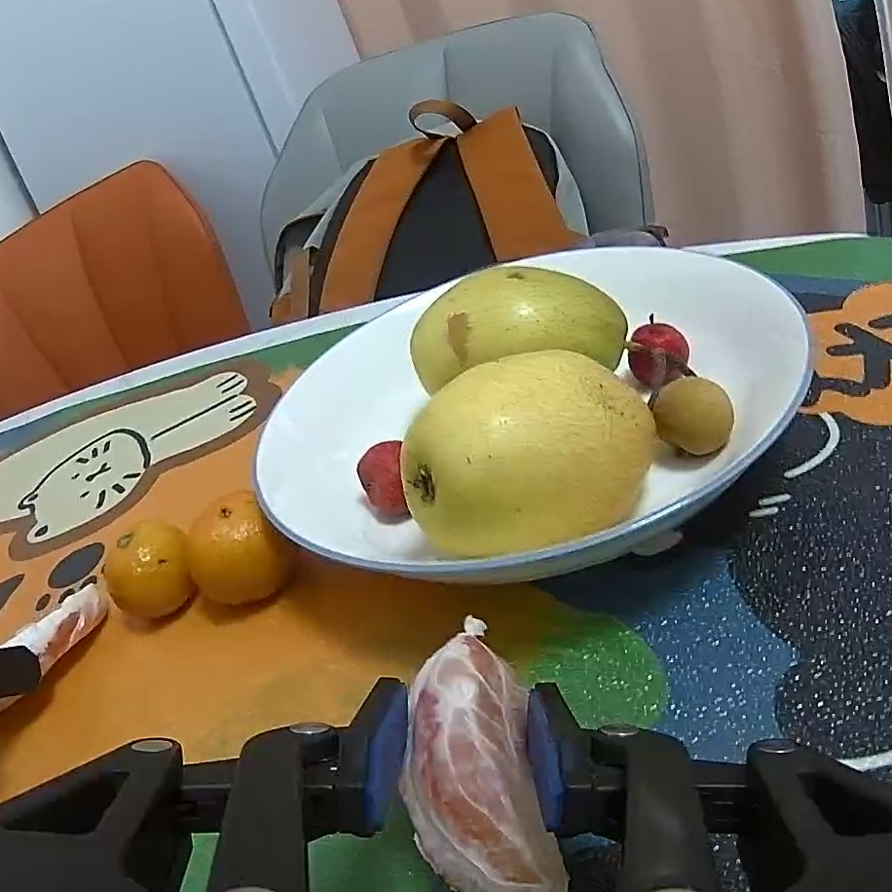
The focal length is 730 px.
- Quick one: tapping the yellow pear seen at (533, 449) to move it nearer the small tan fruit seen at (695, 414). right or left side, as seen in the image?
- Left
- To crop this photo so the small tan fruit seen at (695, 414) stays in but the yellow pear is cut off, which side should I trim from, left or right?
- Left
